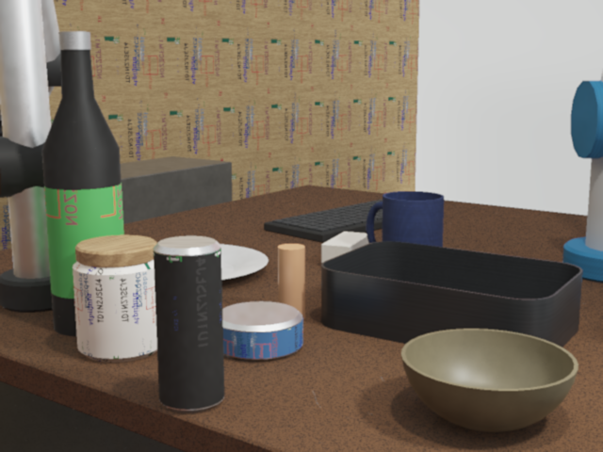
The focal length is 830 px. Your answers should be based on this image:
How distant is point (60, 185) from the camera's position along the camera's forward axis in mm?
805

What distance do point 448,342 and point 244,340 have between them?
18.6 cm

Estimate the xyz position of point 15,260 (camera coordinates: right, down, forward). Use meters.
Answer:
(-0.320, 0.038, 0.924)

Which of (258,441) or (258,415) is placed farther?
(258,415)

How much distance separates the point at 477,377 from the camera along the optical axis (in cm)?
69.0

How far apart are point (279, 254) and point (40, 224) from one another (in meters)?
0.27

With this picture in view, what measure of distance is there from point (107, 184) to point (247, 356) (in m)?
0.22

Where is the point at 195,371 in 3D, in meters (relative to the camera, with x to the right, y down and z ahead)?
(-0.083, 0.114, 0.644)

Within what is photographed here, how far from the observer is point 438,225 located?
1.01 meters

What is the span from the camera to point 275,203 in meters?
1.58

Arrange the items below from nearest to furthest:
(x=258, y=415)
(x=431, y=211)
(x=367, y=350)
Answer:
(x=258, y=415) → (x=367, y=350) → (x=431, y=211)

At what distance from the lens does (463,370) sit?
2.272 ft

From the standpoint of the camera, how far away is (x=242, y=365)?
75.4 centimetres

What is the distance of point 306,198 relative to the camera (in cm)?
164.1

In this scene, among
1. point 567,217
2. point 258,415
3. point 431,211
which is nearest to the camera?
point 258,415

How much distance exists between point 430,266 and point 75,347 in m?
0.41

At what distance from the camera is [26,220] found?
0.91 meters

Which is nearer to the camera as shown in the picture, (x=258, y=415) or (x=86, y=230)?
(x=258, y=415)

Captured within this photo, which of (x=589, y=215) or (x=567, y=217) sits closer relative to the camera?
(x=589, y=215)

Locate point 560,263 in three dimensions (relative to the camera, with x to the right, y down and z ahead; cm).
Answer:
(27.3, 3.9, 87.2)

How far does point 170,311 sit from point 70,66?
0.30 metres

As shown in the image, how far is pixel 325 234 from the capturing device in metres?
1.25

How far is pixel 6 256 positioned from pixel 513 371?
30.40 inches
